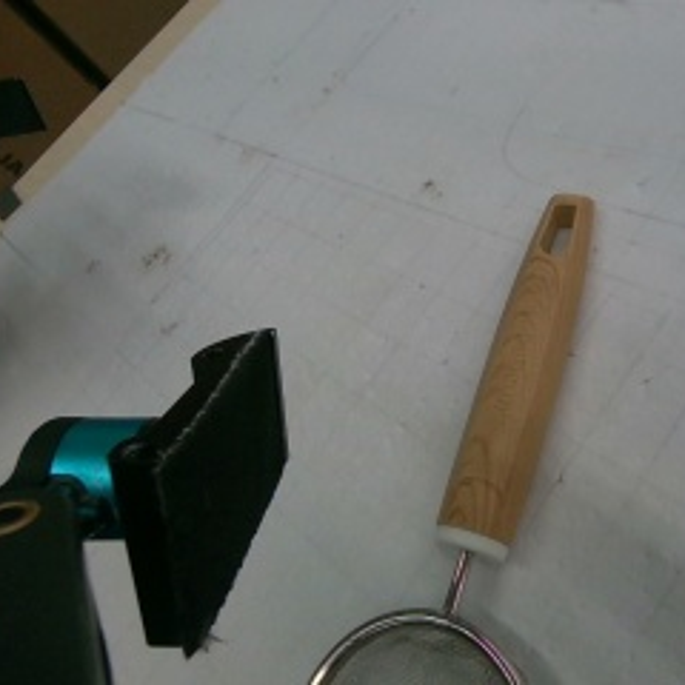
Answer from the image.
**Question:** Width of the handle seen at (532, 346) please. Answer in a sentence.
**Answer:** For the handle seen at (532, 346), the width is 0.8 inches.

**Question:** what is distance of the handle seen at (532, 346) to the camera
Answer in a sentence.
**Answer:** The depth of the handle seen at (532, 346) is 7.2 inches.

